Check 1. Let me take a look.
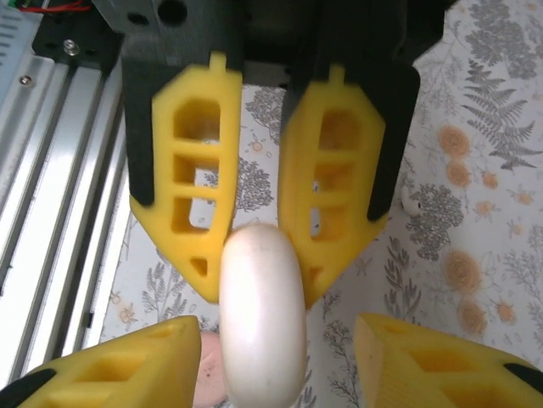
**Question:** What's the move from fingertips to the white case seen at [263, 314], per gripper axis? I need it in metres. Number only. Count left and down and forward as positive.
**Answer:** 0.00, -0.02, -0.02

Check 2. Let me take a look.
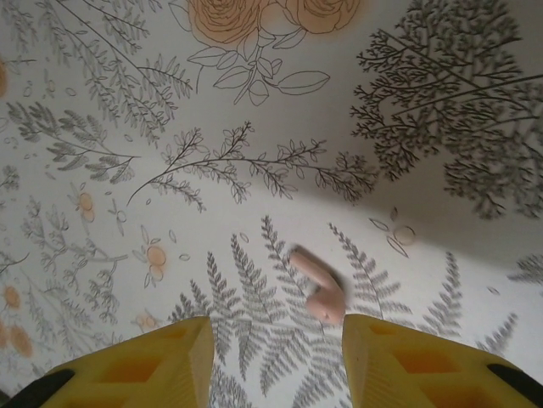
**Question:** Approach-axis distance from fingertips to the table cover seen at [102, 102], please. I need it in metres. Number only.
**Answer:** 0.11

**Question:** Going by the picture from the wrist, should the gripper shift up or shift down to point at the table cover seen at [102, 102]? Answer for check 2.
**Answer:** up

